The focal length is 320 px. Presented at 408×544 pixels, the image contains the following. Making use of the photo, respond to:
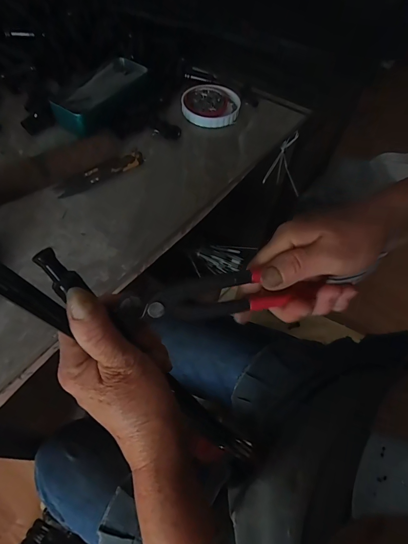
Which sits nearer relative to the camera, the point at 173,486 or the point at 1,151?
the point at 173,486

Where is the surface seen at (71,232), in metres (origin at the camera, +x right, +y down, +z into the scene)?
(-0.154, -0.046, 0.376)

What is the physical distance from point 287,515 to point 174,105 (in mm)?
545

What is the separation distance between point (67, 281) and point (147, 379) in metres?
0.08

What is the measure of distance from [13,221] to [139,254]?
0.16 meters

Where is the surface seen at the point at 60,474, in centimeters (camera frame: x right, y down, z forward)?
(-17.9, 25.3, 40.4)

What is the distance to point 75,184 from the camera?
41.6cm

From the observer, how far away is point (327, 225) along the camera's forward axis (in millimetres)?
1052

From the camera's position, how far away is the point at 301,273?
242mm

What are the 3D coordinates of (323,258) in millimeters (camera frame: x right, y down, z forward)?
(88, -10, 237)

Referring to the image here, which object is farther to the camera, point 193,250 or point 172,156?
point 193,250

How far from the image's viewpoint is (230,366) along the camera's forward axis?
473 millimetres

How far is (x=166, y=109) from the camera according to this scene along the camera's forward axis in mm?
496

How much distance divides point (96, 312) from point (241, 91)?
1.611 feet

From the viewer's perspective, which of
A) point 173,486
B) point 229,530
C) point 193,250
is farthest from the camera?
point 193,250

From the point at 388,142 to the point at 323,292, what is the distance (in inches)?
32.46

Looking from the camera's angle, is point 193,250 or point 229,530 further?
point 193,250

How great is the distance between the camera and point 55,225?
38.0cm

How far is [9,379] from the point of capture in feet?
0.96

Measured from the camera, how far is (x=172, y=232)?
38.6 centimetres

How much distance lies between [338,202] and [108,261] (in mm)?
817

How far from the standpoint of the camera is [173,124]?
475mm

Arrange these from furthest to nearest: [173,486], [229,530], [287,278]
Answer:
1. [229,530]
2. [287,278]
3. [173,486]
